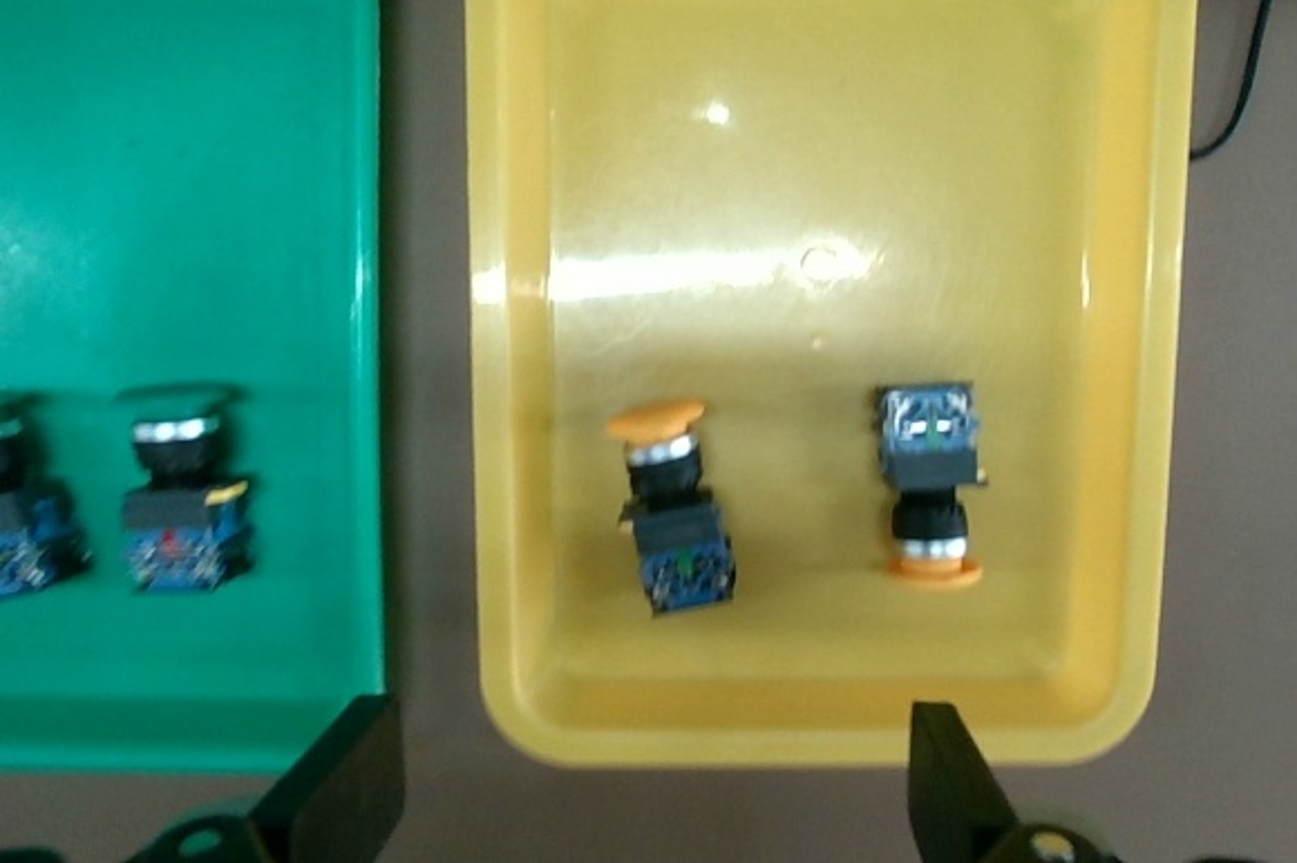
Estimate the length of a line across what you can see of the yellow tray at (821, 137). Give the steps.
Actual span ≈ 26.3 cm
Edge pixels: (475, 318), (1175, 318)
Span in the image = 1175 − 475 = 700 px
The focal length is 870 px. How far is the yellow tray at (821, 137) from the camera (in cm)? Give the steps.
Depth = focal length × actual span / span in the image = 870 × 26.3 / 700 = 32.7 cm
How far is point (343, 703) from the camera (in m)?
0.356
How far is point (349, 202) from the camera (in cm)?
32.3
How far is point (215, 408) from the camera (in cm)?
33.9
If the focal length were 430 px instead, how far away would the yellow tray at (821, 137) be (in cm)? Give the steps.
Depth = focal length × actual span / span in the image = 430 × 26.3 / 700 = 16.2 cm
